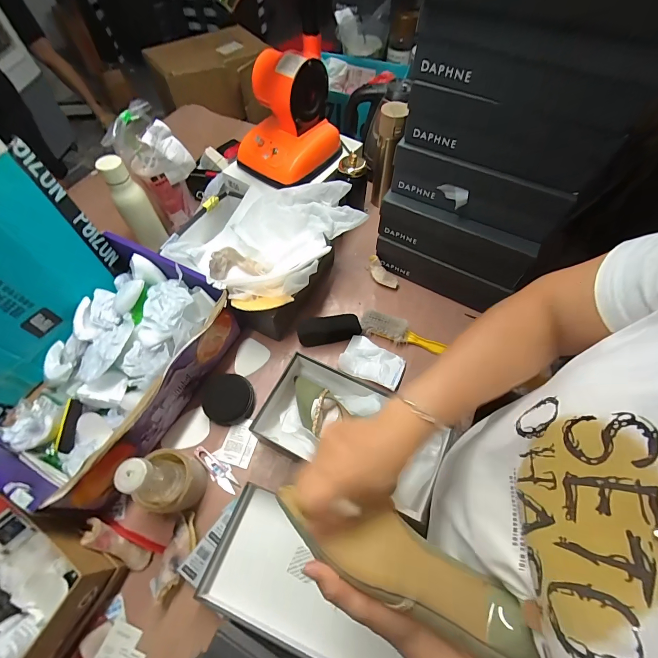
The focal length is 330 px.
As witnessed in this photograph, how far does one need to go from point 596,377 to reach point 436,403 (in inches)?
5.14

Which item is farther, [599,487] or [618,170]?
[618,170]

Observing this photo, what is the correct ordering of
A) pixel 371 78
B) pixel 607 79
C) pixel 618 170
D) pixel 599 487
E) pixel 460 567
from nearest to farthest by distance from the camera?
pixel 599 487 → pixel 460 567 → pixel 607 79 → pixel 618 170 → pixel 371 78

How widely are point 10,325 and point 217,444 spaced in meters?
0.392

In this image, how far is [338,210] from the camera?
27.00 inches

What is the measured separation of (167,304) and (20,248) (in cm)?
22.3

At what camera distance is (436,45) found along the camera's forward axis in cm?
44.6

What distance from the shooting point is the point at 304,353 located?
27.33 inches

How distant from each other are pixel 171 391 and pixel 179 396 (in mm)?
35

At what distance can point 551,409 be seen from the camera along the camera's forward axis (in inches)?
9.90

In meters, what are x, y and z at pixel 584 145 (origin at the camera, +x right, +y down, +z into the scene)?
(0.351, -0.251, 0.457)

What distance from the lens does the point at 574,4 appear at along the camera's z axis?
0.417m

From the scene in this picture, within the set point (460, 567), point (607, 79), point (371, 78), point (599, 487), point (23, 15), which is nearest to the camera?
point (599, 487)

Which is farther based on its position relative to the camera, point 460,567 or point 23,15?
point 23,15

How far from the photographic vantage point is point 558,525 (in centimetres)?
21.4

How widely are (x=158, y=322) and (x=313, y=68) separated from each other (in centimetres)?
56.9

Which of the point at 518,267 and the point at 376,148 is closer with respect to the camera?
the point at 518,267

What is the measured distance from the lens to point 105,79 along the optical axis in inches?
82.98

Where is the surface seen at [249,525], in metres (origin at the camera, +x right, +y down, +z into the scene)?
(-0.130, 0.321, 0.546)

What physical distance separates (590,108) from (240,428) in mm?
708

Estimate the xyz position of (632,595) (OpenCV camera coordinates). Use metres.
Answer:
(0.154, 0.135, 0.169)

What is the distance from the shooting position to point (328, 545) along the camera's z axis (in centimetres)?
27.9

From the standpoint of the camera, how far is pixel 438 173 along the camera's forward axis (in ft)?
1.884
